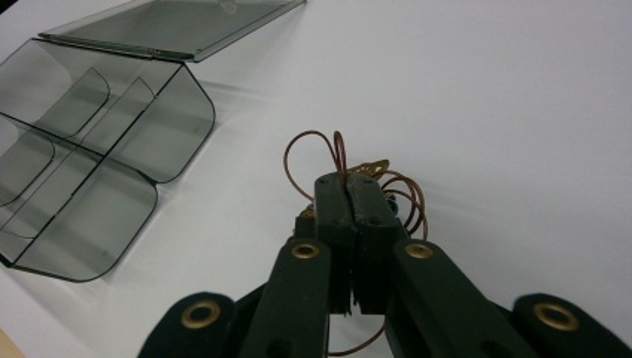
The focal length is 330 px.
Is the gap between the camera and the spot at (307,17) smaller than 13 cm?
nope

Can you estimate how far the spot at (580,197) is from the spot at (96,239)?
around 21.8 cm

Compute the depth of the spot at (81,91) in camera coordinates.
around 27.5 cm

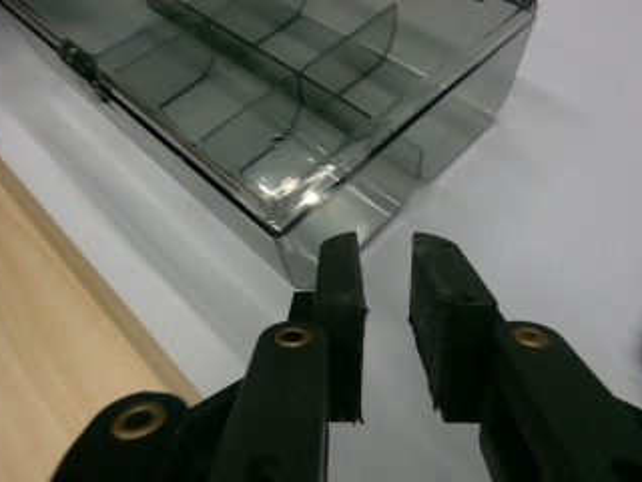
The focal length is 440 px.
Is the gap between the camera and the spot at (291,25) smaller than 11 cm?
nope

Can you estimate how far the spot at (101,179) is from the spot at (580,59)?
around 22.2 cm

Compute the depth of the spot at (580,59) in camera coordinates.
around 19.7 cm

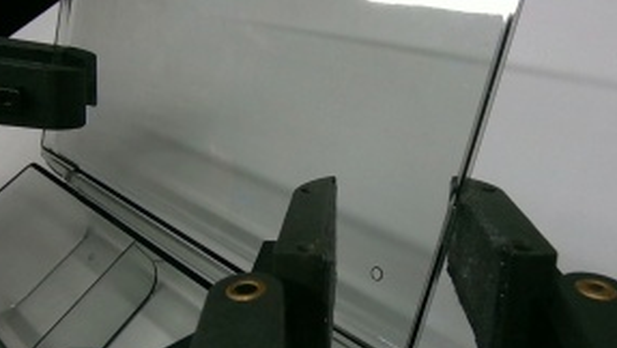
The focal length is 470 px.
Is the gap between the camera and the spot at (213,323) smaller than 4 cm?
nope

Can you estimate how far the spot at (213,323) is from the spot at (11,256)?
around 18.4 cm

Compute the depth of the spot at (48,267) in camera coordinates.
around 22.2 cm

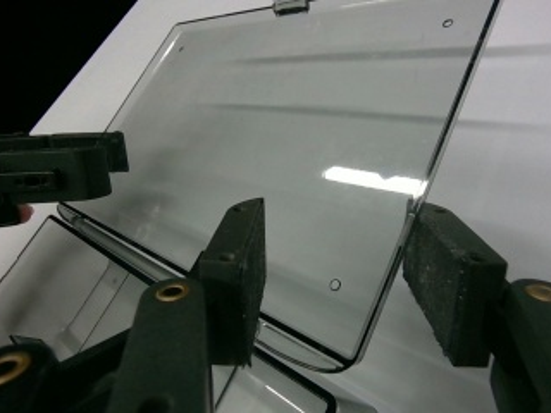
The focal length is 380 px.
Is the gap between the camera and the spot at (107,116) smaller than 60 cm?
yep

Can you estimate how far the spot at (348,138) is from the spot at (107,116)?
around 26.1 cm

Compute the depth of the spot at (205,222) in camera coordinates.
around 19.9 cm

